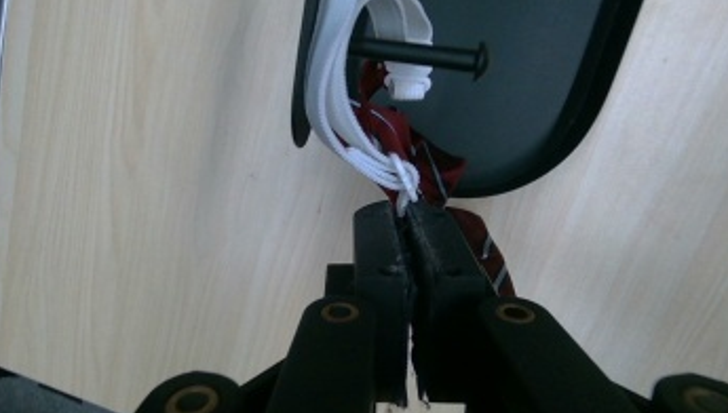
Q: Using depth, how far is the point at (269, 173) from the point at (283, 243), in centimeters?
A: 5 centimeters.
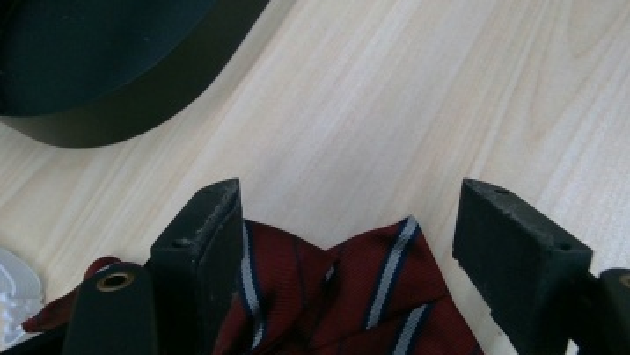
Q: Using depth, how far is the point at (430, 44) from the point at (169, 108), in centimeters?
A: 12 centimeters.
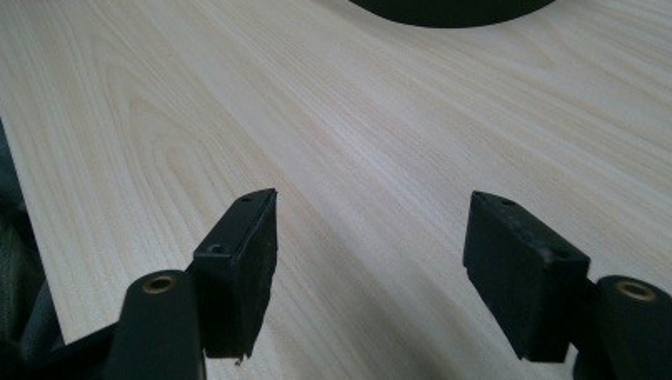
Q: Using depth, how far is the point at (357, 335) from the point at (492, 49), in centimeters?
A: 15 centimeters.
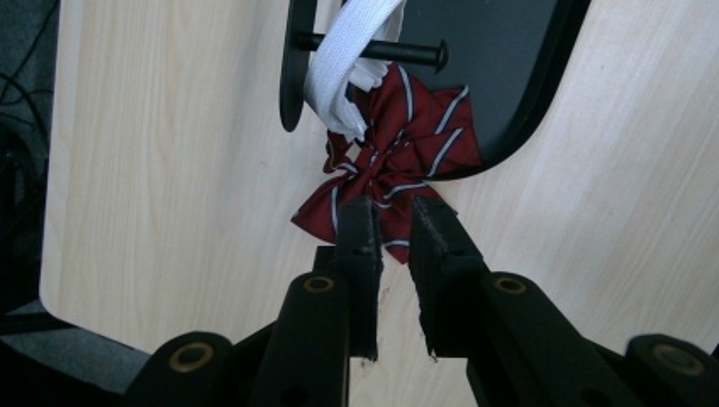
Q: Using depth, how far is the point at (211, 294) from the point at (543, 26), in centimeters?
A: 36 centimeters.
